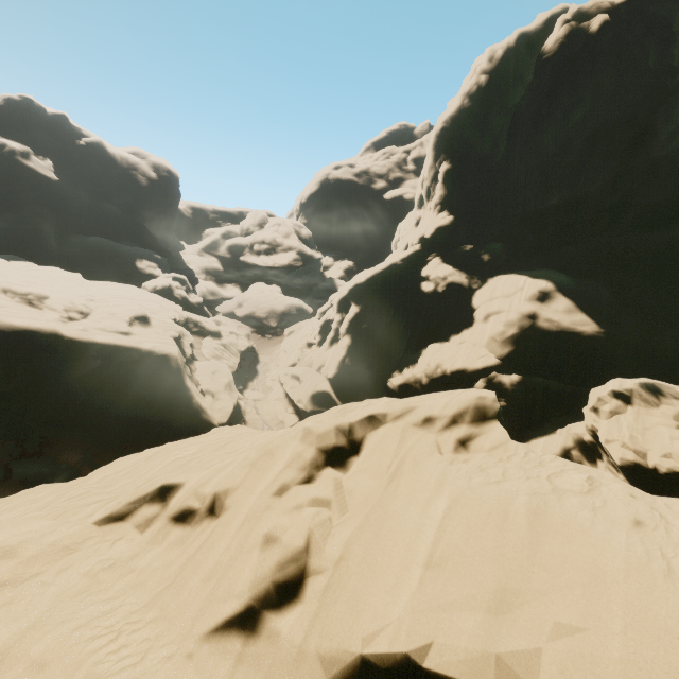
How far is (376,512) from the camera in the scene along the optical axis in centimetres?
730

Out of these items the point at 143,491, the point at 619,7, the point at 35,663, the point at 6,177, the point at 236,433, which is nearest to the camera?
the point at 35,663

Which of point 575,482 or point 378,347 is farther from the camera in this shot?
point 378,347

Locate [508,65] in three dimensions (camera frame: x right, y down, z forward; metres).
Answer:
(16.42, -26.61, 32.94)

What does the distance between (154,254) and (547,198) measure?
6036cm

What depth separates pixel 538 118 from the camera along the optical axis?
31375 mm

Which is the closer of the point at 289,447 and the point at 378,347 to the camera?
the point at 289,447

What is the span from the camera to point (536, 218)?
119 feet

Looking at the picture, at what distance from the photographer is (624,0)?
29.7 meters

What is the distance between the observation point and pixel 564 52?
29484 mm

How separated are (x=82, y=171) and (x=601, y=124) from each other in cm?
7962

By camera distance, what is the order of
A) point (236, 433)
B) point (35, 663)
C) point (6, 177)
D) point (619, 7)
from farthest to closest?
point (6, 177)
point (619, 7)
point (236, 433)
point (35, 663)

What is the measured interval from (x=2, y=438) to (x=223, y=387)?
58.1ft

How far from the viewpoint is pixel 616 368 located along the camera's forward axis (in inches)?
1018

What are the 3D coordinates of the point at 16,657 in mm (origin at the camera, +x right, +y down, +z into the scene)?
(-5676, 5583, 5965)

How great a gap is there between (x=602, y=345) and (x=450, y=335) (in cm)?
1156

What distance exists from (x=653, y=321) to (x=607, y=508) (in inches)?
1169

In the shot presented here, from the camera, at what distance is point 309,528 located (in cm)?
713

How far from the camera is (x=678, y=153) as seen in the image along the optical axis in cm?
3262

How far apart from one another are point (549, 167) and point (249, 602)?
4243 cm

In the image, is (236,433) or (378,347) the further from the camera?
(378,347)

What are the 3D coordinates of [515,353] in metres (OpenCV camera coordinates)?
(14.36, 1.17, 27.77)

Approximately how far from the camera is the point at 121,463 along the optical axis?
15.7 metres
